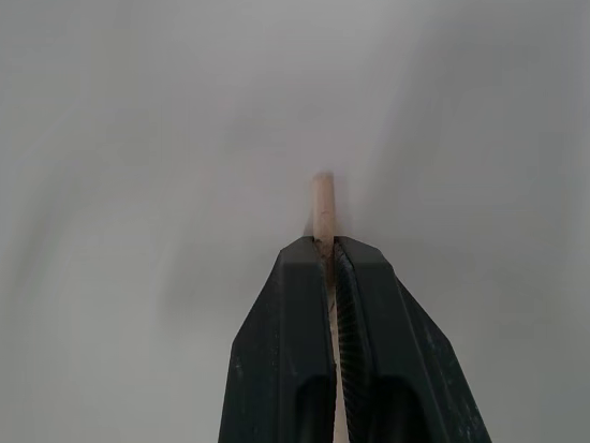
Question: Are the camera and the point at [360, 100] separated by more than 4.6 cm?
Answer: Yes

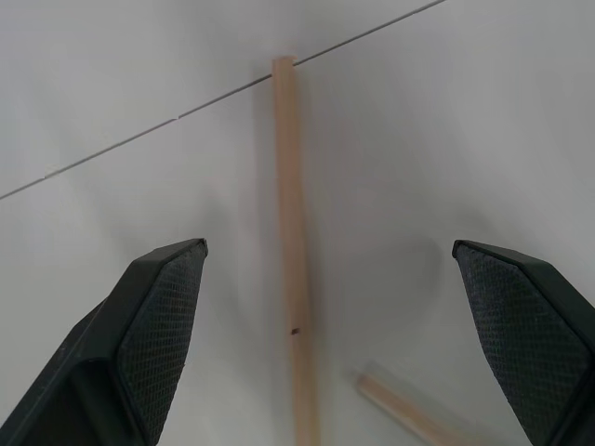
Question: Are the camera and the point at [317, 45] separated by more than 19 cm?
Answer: No

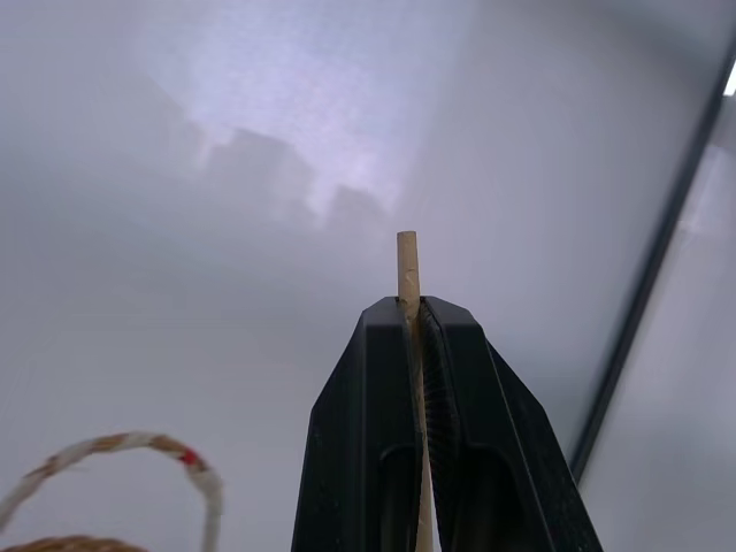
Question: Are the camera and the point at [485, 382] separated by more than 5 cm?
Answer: Yes

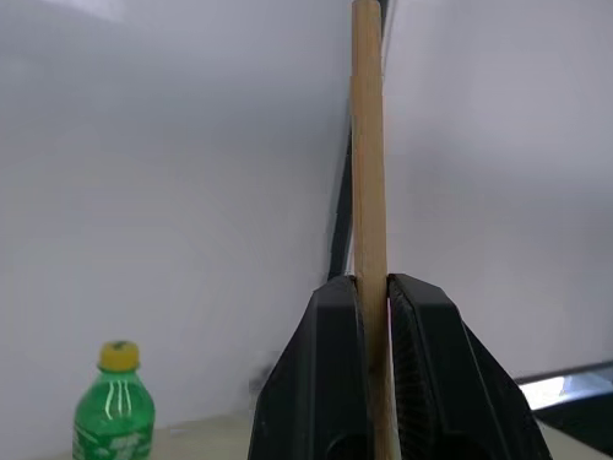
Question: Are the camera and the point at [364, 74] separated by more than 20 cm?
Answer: No

